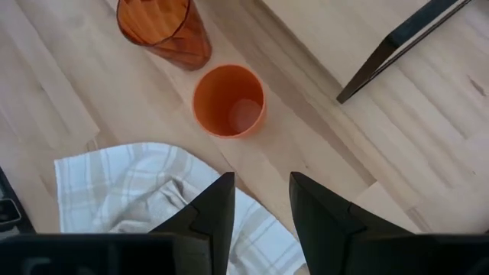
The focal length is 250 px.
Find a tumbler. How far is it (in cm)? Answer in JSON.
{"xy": [165, 28], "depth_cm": 34.4}
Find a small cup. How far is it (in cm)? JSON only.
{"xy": [228, 101], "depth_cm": 34.0}
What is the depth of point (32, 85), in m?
0.44
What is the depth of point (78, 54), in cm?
42.6
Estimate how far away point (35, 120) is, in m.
0.43
